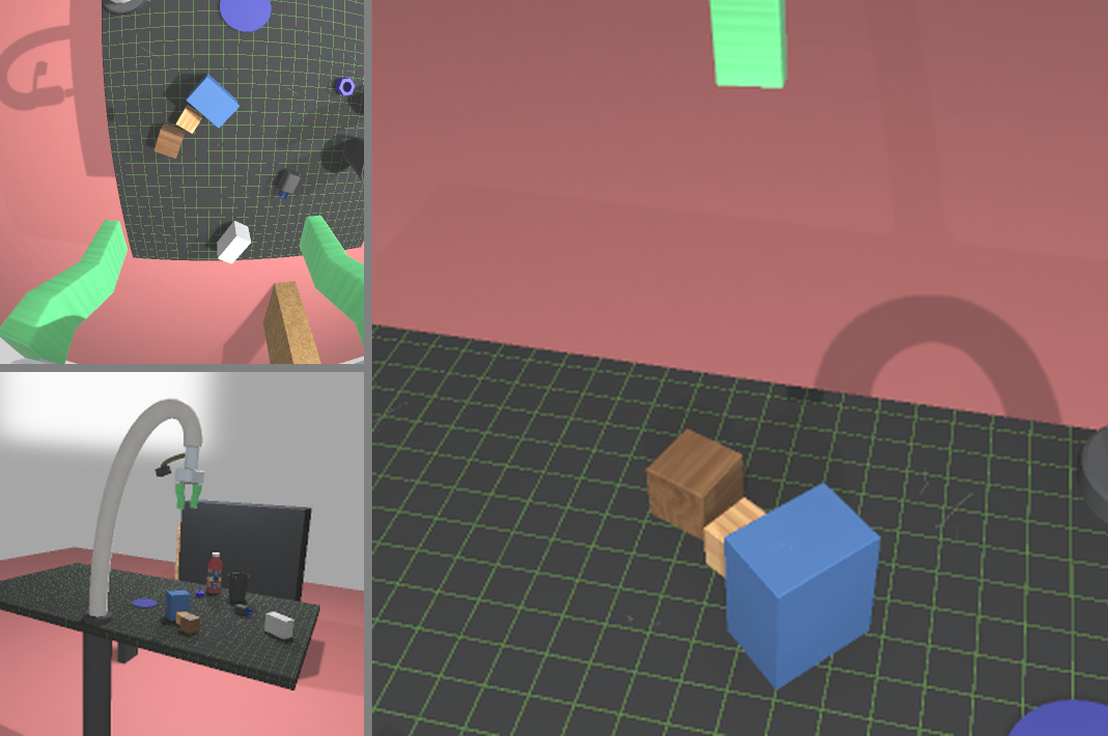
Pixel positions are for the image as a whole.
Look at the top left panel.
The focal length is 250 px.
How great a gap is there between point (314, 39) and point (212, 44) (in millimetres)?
190

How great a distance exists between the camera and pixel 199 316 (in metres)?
2.216

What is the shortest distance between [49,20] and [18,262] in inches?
88.98

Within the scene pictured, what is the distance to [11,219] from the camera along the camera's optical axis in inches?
74.52

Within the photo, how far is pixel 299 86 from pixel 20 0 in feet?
5.595

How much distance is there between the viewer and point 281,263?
1.791 meters

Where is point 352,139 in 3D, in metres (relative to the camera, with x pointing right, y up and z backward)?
(0.351, 0.081, -0.431)

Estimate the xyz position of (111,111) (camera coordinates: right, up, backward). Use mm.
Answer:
(-139, 133, -461)

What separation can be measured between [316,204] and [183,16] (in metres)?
0.485

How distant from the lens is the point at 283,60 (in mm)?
382

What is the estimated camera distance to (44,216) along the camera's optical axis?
180.0cm

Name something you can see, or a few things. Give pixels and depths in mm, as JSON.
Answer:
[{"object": "box", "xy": [212, 100], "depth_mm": 352}, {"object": "charger", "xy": [288, 183], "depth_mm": 465}, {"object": "nut", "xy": [347, 89], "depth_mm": 382}, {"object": "coaster", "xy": [245, 7], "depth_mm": 343}, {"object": "block", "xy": [169, 141], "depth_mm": 433}, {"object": "cube", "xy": [189, 119], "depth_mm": 420}]

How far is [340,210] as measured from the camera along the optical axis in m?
0.517

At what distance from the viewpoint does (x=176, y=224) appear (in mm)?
572

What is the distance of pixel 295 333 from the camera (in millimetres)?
1451
